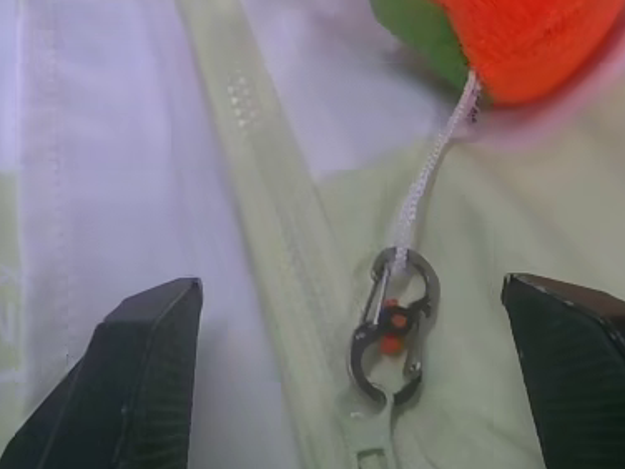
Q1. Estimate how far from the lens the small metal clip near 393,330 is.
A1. It's 0.111 m away.

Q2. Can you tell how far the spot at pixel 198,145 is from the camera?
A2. Estimated at 0.134 m.

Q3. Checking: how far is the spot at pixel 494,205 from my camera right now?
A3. It's 0.126 m away.

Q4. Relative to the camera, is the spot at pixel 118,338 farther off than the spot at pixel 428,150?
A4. No.

